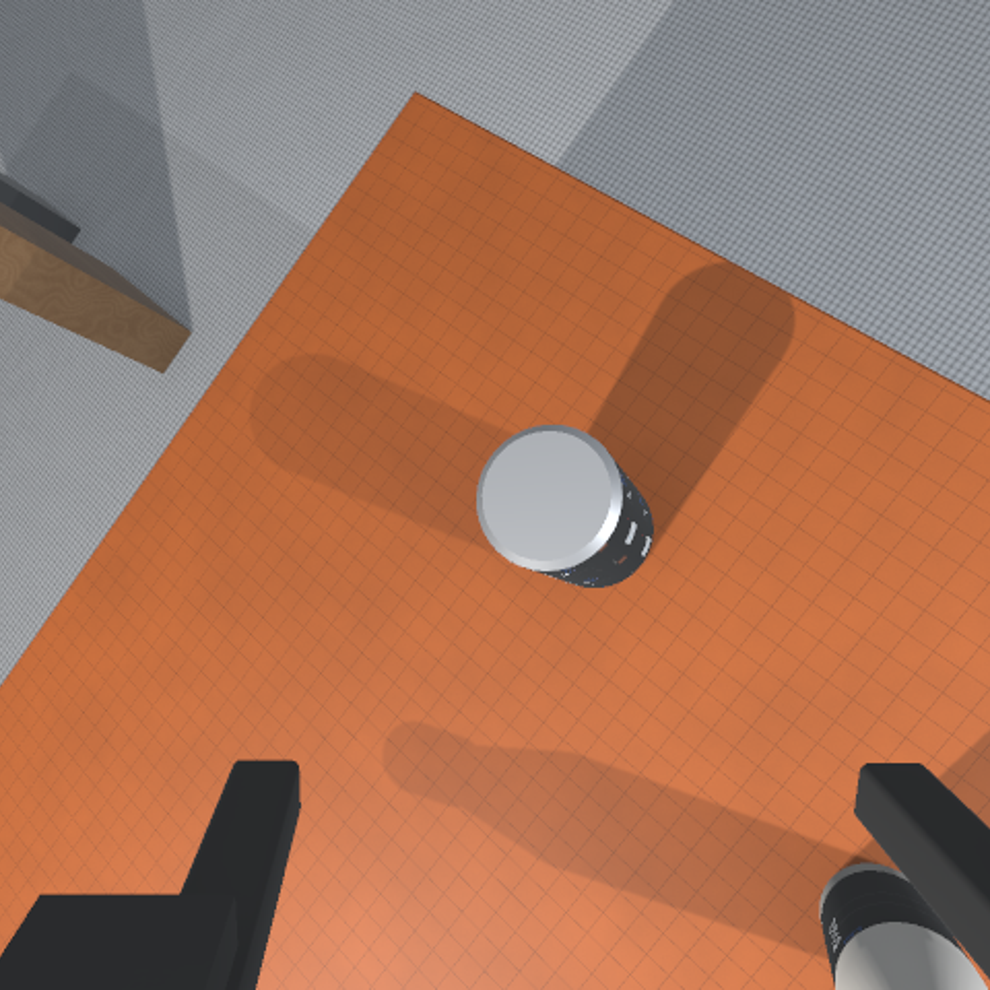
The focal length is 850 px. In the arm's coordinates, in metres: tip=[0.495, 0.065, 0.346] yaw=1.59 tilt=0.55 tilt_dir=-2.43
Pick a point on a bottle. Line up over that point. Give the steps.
Bottle: pixel (887, 935)
Going straight down, the gripper lands at: (711, 686)
Error right in the picture ≈ 0.062 m
Error up in the picture ≈ -0.083 m
Picture right, in the arm's axes = (cos(yaw), sin(yaw)) = (cos(1.59), sin(1.59)) = (-0.019, 1.000)
Picture up, in the arm's axes = (-sin(yaw), cos(yaw)) = (-1.000, -0.019)
Move = error right · picture right + error up · picture up = 0.062 · (-0.019, 1.000) + (-0.083) · (-1.000, -0.019) = (0.082, 0.064) m
Target = tip + move = (0.495, 0.065) + (0.082, 0.064) = (0.577, 0.129) m
Length of the move = √(0.082² + 0.064²) = 0.104 m
Lined up before moving (within 0.02 m)? 0.104 ≥ 0.02, so no
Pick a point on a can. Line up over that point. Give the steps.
Can: pixel (564, 508)
Going straight down, the gripper lands at: (711, 686)
Error right in the picture ≈ -0.049 m
Error up in the picture ≈ 0.080 m
Picture right, in the arm's axes = (cos(yaw), sin(yaw)) = (cos(1.59), sin(1.59)) = (-0.019, 1.000)
Picture up, in the arm's axes = (-sin(yaw), cos(yaw)) = (-1.000, -0.019)
Move = error right · picture right + error up · picture up = -0.049 · (-0.019, 1.000) + 0.080 · (-1.000, -0.019) = (-0.079, -0.051) m
Target = tip + move = (0.495, 0.065) + (-0.079, -0.051) = (0.416, 0.014) m
Length of the move = √((-0.079)² + (-0.051)²) = 0.094 m
Lined up before moving (within 0.02 m)? 0.094 ≥ 0.02, so no
